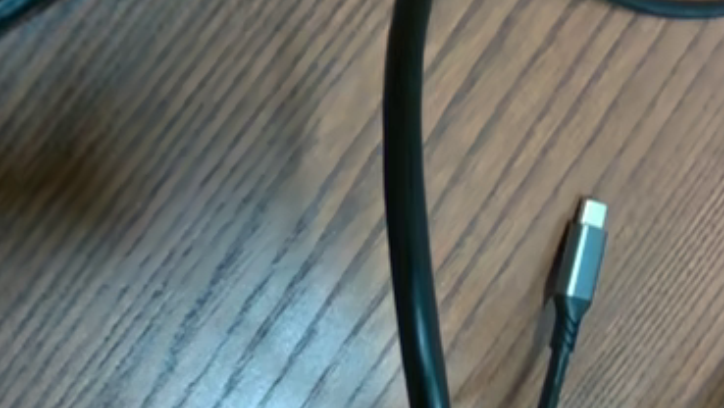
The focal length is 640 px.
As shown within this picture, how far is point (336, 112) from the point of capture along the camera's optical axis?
0.461ft

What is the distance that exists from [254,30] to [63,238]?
0.054 metres

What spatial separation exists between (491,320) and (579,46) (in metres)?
0.076

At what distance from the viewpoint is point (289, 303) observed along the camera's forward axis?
145 mm

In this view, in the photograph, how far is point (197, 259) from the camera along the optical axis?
0.438 ft

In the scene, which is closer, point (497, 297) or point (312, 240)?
point (312, 240)

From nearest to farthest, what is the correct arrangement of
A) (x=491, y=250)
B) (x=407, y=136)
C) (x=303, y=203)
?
1. (x=407, y=136)
2. (x=303, y=203)
3. (x=491, y=250)

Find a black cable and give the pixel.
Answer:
(413, 261)

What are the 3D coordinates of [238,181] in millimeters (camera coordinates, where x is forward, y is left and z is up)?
(134, 26, 4)

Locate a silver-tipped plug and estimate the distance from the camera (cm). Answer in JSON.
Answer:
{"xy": [585, 252], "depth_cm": 17.7}

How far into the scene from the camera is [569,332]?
183mm

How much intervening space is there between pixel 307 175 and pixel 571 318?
9.2 cm

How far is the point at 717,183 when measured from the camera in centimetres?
20.4

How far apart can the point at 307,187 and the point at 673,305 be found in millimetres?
141

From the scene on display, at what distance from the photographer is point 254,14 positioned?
0.421 ft

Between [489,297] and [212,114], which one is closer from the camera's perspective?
[212,114]

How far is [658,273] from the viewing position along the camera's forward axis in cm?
20.1

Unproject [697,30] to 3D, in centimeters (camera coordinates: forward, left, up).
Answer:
(18.4, -9.6, 4.9)

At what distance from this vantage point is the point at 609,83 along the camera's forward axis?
0.174m
